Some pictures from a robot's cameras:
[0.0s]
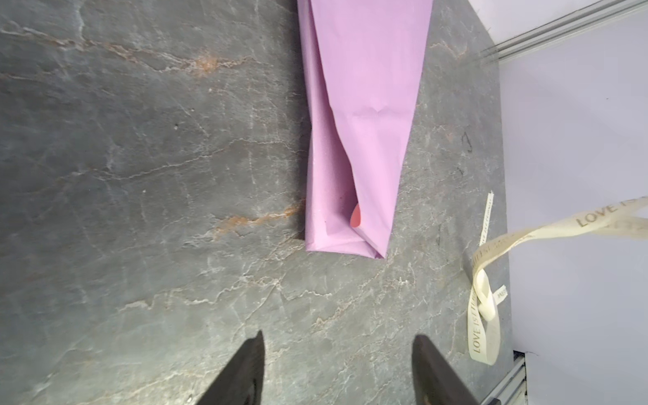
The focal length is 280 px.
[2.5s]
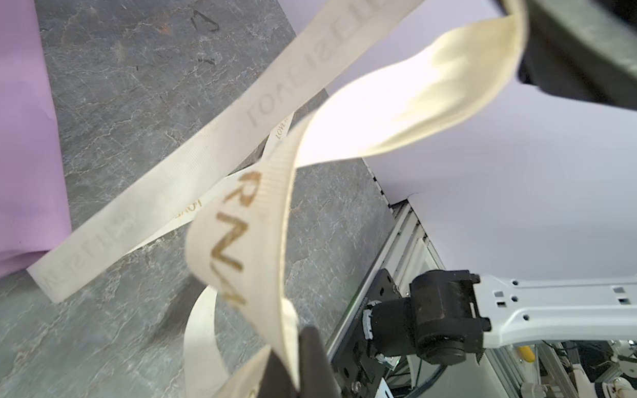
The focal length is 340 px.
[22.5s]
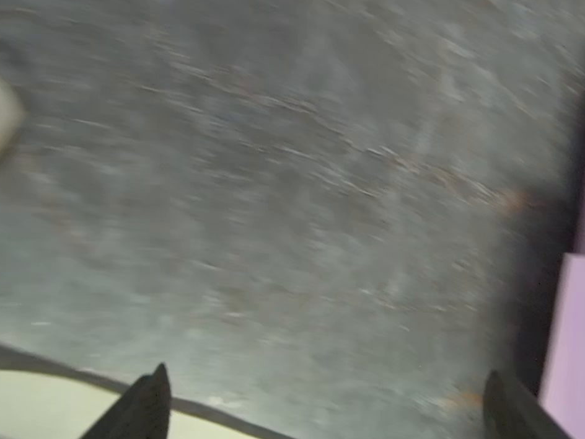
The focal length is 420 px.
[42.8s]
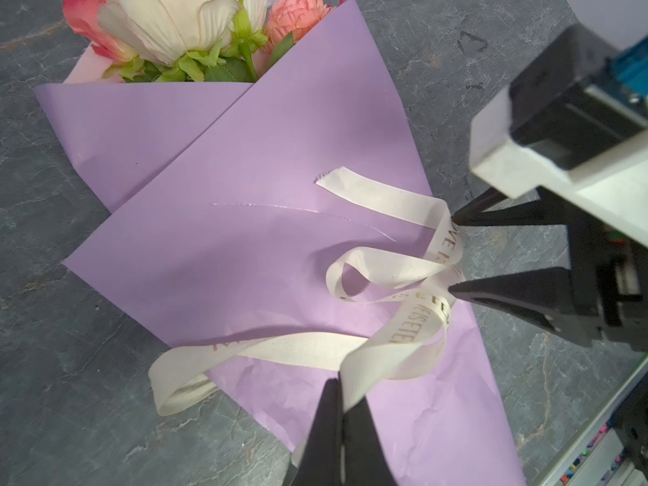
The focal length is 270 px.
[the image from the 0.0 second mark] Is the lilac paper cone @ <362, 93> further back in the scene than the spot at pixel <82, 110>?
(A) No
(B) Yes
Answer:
B
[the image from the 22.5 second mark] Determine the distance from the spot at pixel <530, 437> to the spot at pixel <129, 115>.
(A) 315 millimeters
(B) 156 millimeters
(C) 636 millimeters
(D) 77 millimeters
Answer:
B
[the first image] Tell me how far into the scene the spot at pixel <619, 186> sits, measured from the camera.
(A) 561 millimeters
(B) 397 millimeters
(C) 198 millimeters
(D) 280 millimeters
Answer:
A
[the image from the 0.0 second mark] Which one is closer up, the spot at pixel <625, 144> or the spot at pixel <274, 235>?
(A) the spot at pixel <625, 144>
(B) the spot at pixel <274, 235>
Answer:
B
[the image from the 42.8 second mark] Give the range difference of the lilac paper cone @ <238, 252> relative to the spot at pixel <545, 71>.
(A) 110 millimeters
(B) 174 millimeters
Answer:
A
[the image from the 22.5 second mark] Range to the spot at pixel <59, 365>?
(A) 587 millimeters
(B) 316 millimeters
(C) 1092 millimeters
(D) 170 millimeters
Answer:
D
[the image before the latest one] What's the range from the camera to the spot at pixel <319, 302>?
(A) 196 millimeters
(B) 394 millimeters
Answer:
A
